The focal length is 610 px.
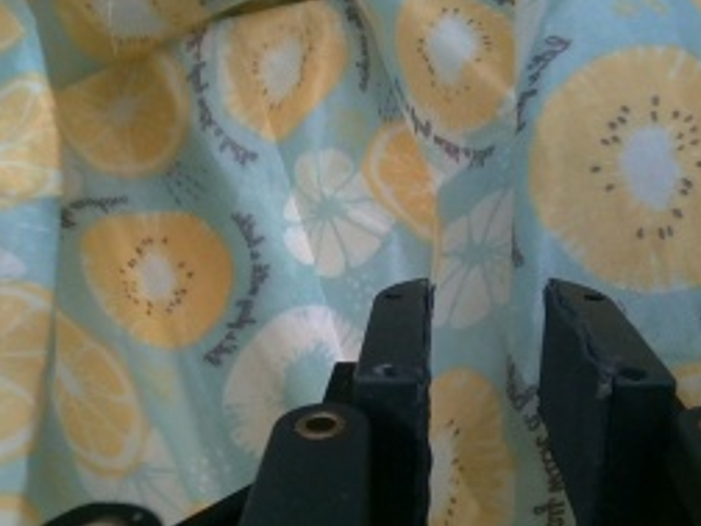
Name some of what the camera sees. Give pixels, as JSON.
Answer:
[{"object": "cloth", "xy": [646, 160]}]

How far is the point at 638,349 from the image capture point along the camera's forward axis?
0.07 metres

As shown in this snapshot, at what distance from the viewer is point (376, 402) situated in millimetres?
72

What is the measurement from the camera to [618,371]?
6.9 centimetres

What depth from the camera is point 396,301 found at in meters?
0.09

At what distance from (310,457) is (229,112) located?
15.9 centimetres

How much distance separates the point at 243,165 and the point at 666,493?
0.527 feet

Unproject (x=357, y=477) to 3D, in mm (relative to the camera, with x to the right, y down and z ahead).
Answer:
(1, 22, 61)

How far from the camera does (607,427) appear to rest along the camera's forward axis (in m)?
0.07

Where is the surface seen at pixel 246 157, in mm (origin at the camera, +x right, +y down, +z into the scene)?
(-32, -33, 198)

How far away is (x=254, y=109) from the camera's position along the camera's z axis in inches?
7.90

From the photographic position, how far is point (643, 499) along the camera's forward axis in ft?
0.22

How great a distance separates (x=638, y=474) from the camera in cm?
6.7
